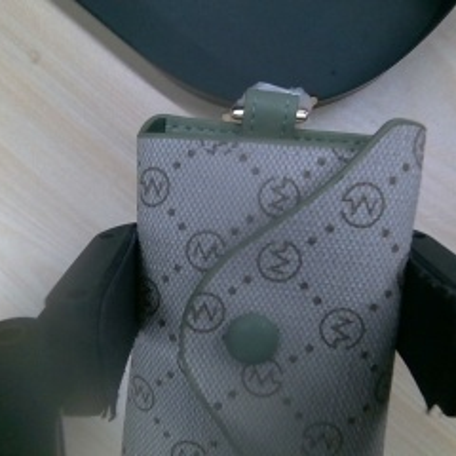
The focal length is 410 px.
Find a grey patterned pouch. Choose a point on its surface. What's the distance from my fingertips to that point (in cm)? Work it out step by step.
Where the fingertips would meet: at (252, 251), depth ≈ 11.2 cm
Grey patterned pouch: at (278, 204), depth ≈ 7.9 cm
Ahead = object depth − fingertip depth = 7.9 − 11.2 = -3.3 cm
Right of the fingertips ≈ 0.2 cm
Down from the fingertips ≈ -1.1 cm
Total distance = √(ahead² + right² + down²) = √((-3.3)² + 0.2² + (-1.1)²) = 3.5 cm
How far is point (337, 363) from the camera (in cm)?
8.0
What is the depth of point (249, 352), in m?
0.08
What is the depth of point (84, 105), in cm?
18.8
